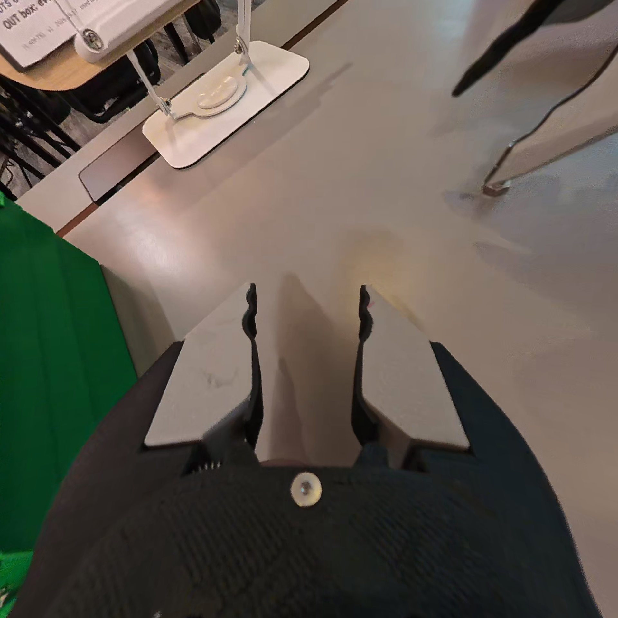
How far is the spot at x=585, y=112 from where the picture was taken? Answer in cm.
11.2 centimeters
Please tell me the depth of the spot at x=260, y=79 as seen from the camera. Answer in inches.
13.8 inches
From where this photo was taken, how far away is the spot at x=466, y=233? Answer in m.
0.196 meters
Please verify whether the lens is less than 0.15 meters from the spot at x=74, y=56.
No
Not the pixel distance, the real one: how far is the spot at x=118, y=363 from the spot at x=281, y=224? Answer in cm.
18.4 centimeters
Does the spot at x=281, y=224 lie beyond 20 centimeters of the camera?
Yes
